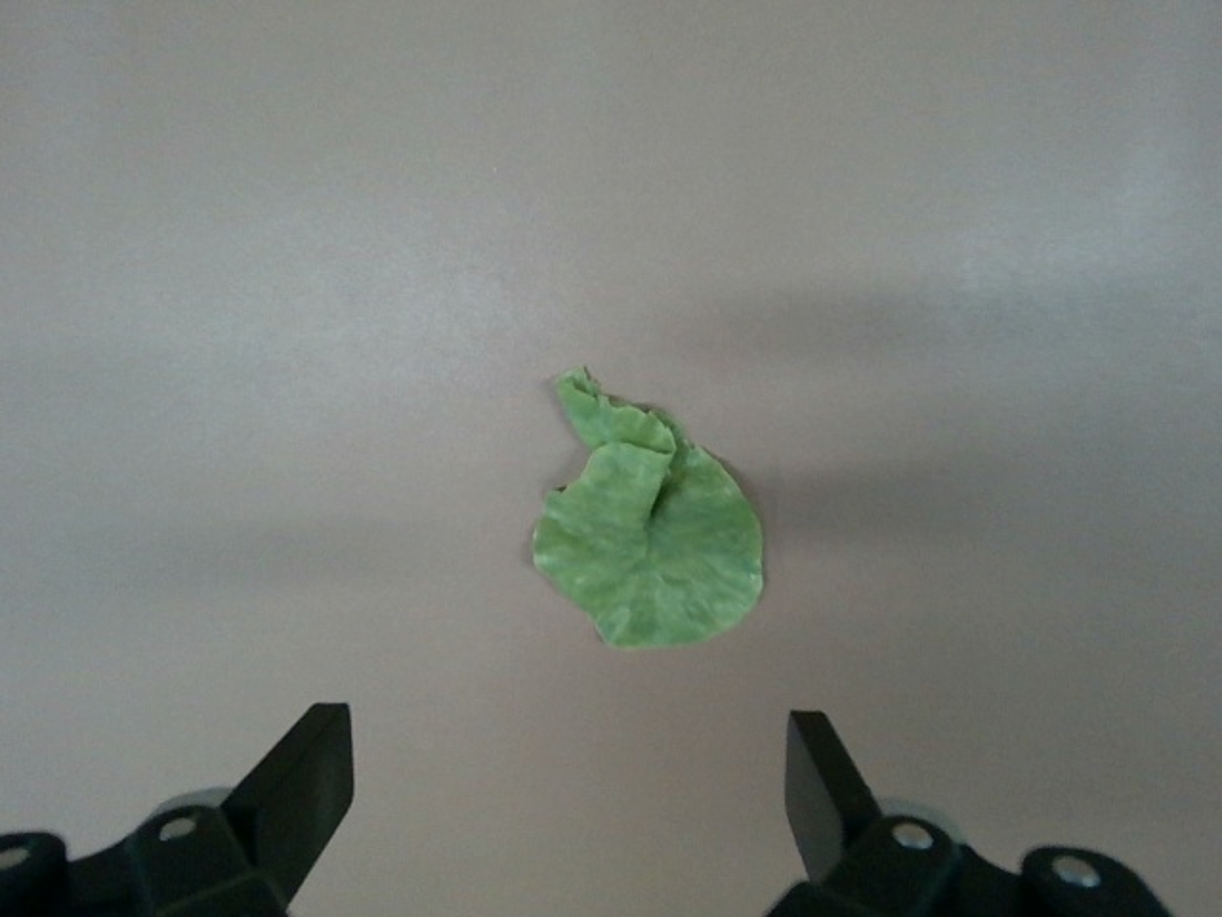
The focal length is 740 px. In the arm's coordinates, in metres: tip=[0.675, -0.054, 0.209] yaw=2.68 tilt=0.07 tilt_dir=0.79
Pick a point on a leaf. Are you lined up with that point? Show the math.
Leaf: pixel (652, 539)
Where the gripper would land: (605, 529)
Offset right in the picture: about 0.023 m
Offset up in the picture: about -0.006 m
Picture right, in the arm's axes = (cos(yaw), sin(yaw)) = (cos(2.68), sin(2.68)) = (-0.895, 0.445)
Picture up, in the arm's axes = (-sin(yaw), cos(yaw)) = (-0.445, -0.895)
Move = offset right * picture right + offset up * picture up = 0.023 * (-0.895, 0.445) + (-0.006) * (-0.445, -0.895) = (-0.018, 0.016) m
Target = tip + move = (0.675, -0.054) + (-0.018, 0.016) = (0.657, -0.038) m
Distance to move = sqrt((-0.018)^2 + 0.016^2) = 0.024 m
Lined up (within 0.02 m)? 0.024 >= 0.02, so no
